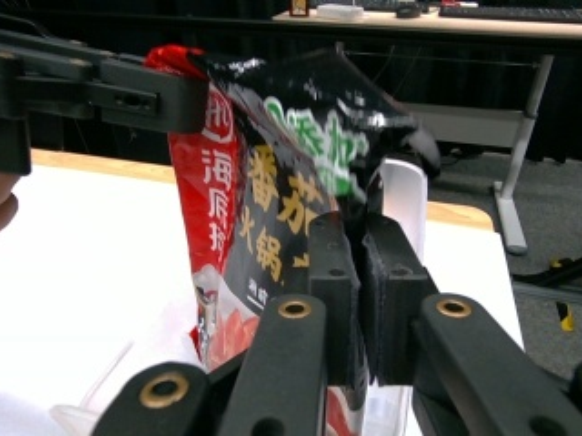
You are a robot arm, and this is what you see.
How far away from the viewer does pixel (388, 229) sit?
1) 97 mm 2) 36 mm 3) 59 mm
1)
Pixel (313, 106) — depth?
1) 224 mm 2) 483 mm 3) 104 mm
3)
What's the camera depth reading for pixel (528, 155)?
1) 958 mm 2) 4211 mm 3) 2009 mm 4) 457 mm
3)
